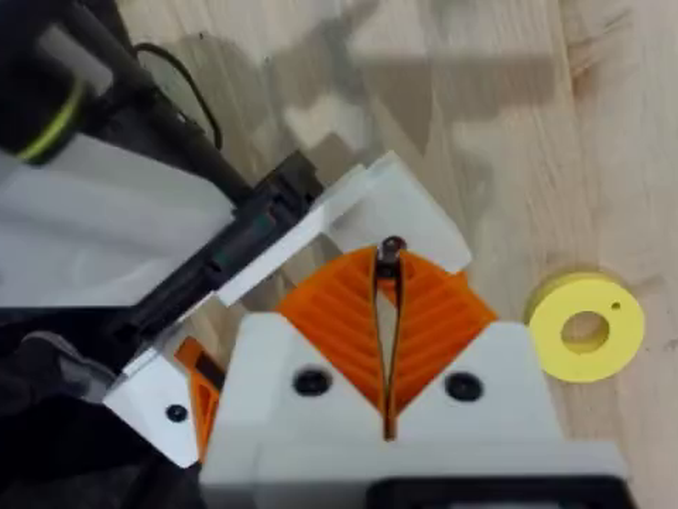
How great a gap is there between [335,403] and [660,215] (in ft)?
1.165

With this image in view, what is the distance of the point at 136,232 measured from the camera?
0.163m

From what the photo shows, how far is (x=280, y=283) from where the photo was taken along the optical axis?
41.1 cm

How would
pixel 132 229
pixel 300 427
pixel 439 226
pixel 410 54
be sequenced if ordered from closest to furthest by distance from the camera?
pixel 300 427
pixel 132 229
pixel 439 226
pixel 410 54

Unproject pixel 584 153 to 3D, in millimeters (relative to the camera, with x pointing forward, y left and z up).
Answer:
(360, -176, 73)

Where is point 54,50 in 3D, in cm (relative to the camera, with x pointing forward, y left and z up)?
(9.0, 4.8, 3.5)

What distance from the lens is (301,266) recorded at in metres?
0.405

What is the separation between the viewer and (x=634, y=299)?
37.5cm

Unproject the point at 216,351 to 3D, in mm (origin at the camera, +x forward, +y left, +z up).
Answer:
(434, 100, -80)

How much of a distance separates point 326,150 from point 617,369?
282 millimetres

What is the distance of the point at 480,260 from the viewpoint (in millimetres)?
392

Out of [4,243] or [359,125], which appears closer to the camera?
[4,243]

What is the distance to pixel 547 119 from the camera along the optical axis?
355 millimetres

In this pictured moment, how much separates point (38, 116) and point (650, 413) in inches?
18.95

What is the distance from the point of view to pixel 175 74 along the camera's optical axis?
1.206 feet

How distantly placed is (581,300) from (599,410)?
0.371 ft

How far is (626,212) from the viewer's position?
37.1cm

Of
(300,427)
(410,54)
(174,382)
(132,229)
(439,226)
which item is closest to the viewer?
(300,427)

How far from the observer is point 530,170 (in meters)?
0.367

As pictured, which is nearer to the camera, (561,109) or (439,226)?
(439,226)

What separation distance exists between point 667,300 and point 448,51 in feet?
0.839

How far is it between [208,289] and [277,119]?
0.663ft

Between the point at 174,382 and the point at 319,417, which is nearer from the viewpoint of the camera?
the point at 319,417
